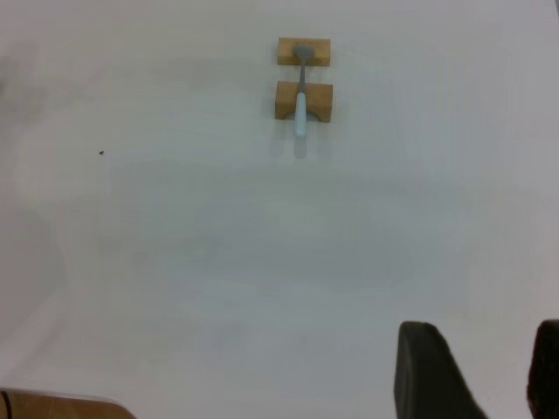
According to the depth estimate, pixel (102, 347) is 46 cm from the camera.
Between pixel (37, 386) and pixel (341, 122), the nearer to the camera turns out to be pixel (37, 386).
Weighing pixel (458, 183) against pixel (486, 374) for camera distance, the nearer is pixel (486, 374).
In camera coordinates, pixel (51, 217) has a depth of 52 cm.
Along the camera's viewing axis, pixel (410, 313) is 48 cm out.
